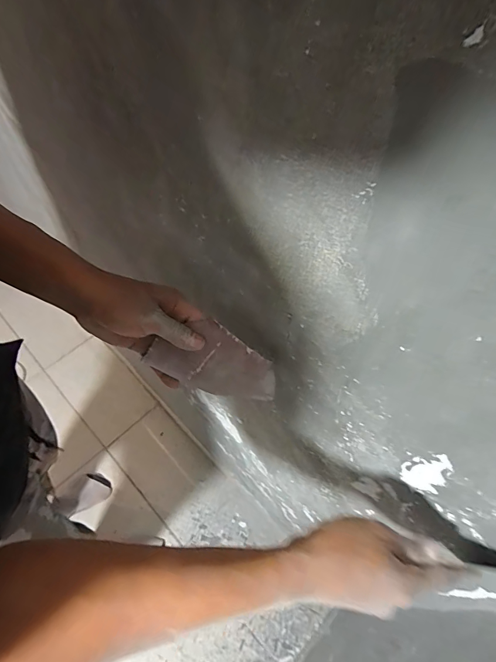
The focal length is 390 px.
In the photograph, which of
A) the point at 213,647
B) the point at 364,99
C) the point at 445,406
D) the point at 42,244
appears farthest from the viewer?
the point at 213,647

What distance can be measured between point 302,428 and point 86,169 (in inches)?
17.31

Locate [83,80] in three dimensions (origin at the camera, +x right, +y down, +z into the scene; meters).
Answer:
(-0.158, -0.240, 0.379)

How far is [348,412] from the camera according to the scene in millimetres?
385

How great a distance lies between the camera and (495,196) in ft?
0.549

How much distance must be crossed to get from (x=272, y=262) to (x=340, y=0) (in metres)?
0.180

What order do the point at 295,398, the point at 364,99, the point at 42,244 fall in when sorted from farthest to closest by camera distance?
the point at 295,398, the point at 42,244, the point at 364,99

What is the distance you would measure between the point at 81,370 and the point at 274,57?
1.408 meters

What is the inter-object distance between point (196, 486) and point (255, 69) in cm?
122.6

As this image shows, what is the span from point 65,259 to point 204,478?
1.047 m

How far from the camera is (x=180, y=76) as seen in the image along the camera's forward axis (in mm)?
275

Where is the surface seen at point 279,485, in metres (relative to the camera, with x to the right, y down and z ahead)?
(0.064, 0.310, 0.793)

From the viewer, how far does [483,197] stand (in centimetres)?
17.1

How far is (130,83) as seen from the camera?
1.049ft

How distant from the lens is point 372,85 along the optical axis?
0.180m

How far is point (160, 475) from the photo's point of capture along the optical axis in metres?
1.284

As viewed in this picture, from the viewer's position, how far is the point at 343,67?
185 mm

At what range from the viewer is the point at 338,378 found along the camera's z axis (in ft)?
1.186

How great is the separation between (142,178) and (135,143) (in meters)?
0.042

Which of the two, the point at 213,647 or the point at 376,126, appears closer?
the point at 376,126

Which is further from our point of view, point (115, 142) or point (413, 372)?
point (115, 142)

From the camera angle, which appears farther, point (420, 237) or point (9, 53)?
point (9, 53)

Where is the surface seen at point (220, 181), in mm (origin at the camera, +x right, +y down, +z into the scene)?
(-21, -118, 310)
